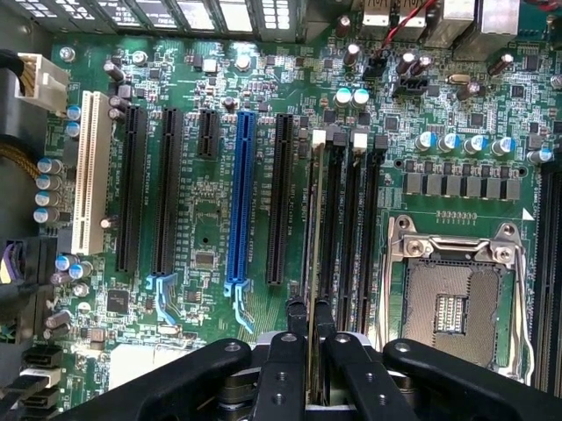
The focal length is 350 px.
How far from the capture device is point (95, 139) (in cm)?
17.8

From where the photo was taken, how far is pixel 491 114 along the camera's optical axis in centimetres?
18.5

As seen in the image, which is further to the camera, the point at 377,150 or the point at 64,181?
the point at 64,181

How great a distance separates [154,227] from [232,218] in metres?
0.04

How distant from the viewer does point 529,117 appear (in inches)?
7.27

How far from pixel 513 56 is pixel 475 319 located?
144mm

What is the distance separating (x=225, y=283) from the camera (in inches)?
7.07

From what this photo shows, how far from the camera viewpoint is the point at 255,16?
167mm

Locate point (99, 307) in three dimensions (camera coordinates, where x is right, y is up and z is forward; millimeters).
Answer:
(-102, -53, 193)

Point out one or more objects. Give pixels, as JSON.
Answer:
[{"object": "ram", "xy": [314, 255]}]

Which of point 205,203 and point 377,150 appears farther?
point 205,203

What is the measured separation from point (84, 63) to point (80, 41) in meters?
0.01

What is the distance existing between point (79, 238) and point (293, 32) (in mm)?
155

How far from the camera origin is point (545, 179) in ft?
0.59

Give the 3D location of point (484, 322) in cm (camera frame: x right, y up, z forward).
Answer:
(10.9, -5.8, 18.3)

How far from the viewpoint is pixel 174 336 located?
0.19 meters

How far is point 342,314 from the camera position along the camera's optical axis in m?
0.18
